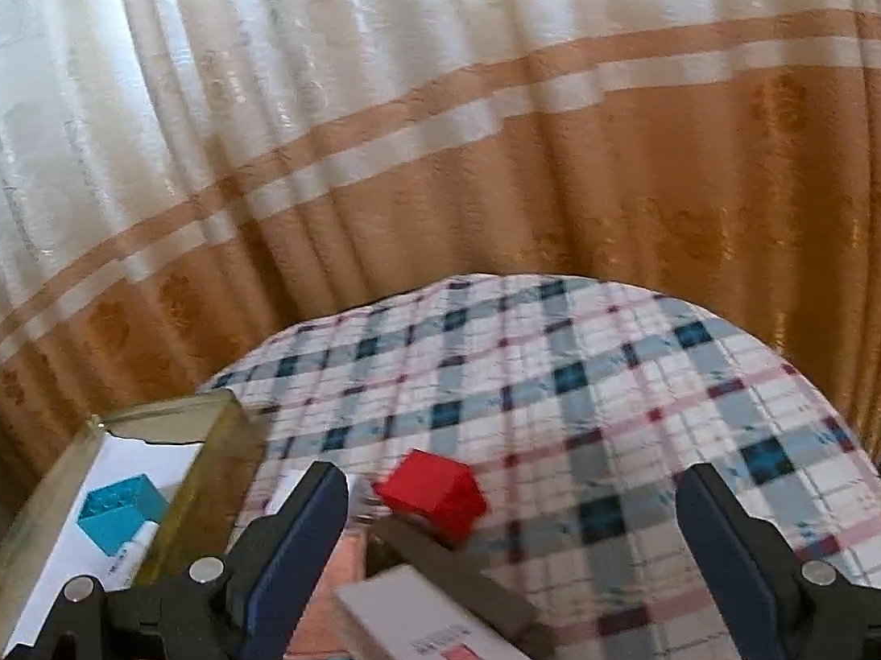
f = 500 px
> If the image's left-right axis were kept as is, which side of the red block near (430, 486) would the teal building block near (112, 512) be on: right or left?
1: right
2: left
2
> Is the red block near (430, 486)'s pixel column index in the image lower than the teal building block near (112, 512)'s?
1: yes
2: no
2
